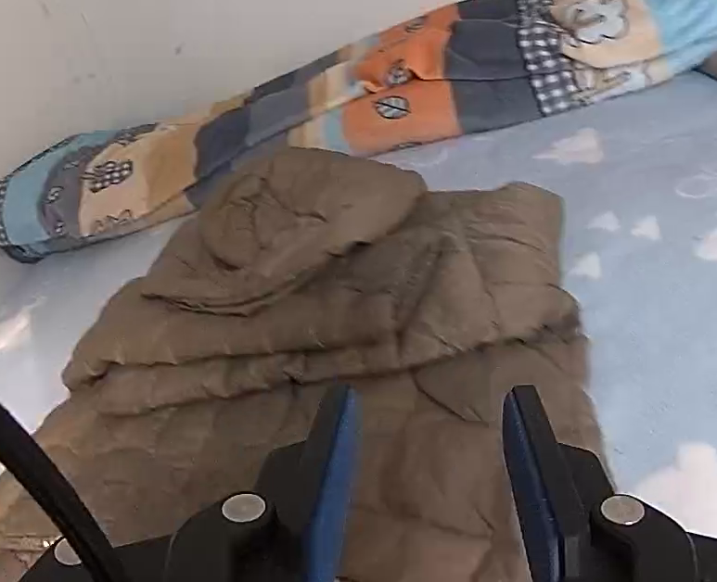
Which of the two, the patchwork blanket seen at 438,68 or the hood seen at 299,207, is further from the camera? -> the patchwork blanket
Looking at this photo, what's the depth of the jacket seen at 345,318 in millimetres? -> 401 millimetres
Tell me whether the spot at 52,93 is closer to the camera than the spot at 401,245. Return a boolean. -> false
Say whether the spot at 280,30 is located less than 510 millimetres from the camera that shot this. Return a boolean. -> false
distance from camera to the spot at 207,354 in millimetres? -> 449 millimetres
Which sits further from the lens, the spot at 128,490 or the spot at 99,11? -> the spot at 99,11
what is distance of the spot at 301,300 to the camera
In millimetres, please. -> 439 millimetres
